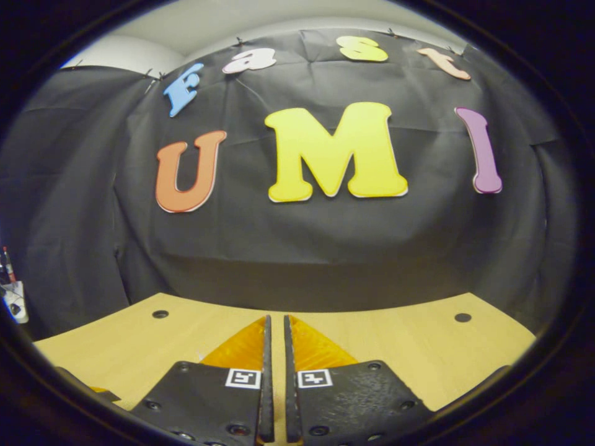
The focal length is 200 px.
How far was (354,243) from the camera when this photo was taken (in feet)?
1.526

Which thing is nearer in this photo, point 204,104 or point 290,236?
point 290,236

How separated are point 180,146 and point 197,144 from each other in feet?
0.296

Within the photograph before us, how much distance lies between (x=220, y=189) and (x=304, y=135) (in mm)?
295

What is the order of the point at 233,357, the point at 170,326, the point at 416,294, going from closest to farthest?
the point at 233,357, the point at 170,326, the point at 416,294

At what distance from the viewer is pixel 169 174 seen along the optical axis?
1.905 ft

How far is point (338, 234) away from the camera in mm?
474

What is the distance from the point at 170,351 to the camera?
0.268 m

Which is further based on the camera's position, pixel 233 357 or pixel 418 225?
pixel 418 225

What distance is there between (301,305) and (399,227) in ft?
1.120

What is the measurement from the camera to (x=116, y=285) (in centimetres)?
49.3

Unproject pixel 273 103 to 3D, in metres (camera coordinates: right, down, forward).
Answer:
(-0.068, -0.435, 0.525)

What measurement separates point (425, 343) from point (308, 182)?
0.531 metres

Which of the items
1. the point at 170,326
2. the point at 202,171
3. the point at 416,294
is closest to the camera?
the point at 170,326

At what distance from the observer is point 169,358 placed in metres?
0.242

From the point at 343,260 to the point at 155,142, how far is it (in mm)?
891

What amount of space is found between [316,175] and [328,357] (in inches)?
18.53

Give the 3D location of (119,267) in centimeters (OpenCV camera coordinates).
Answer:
(-73.2, 20.8, 55.2)

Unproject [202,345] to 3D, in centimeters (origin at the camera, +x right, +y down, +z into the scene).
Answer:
(-19.9, 30.2, 31.5)

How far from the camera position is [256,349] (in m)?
0.088

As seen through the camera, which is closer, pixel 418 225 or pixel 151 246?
pixel 418 225

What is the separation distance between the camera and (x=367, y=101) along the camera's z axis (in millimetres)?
460

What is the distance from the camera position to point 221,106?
22.45 inches
